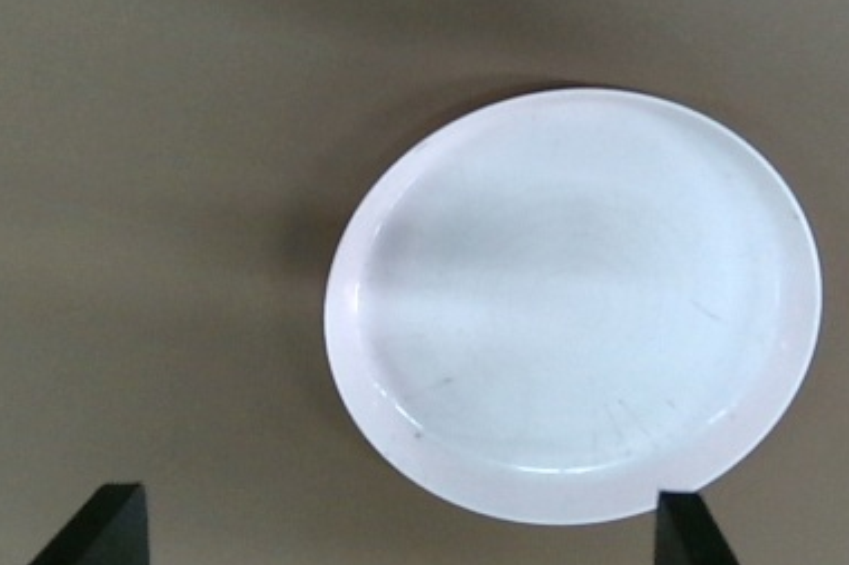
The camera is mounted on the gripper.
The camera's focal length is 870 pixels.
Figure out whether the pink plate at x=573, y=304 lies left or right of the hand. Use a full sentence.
To reach the pink plate at x=573, y=304, the hand has to go right.
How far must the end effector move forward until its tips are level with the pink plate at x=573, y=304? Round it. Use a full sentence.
The approach depth from the fingertips to the pink plate at x=573, y=304 is about 17 centimeters.
